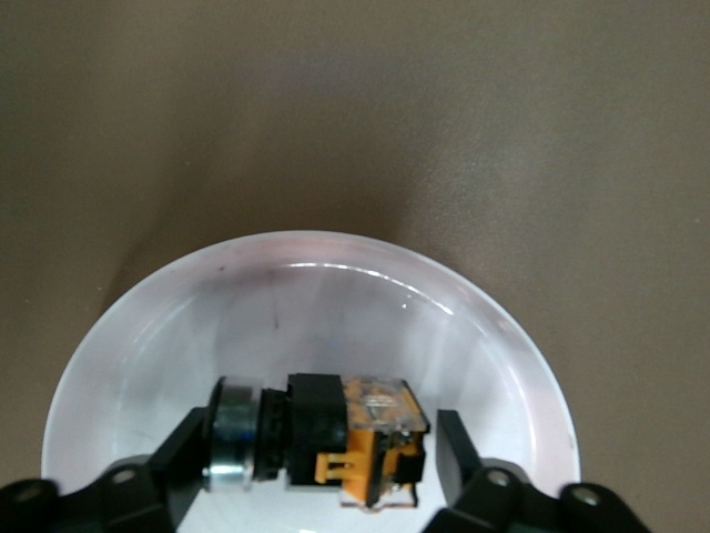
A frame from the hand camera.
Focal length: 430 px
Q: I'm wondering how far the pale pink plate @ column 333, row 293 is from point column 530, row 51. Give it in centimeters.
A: 10.8 cm
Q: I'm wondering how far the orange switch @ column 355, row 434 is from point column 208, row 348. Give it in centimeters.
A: 6.6 cm
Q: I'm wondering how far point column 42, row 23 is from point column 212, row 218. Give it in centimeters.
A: 8.5 cm
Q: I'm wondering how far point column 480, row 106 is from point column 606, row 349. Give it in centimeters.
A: 10.3 cm
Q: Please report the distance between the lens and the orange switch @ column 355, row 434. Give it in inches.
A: 5.1 in
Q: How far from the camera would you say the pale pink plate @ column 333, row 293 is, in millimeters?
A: 155 mm
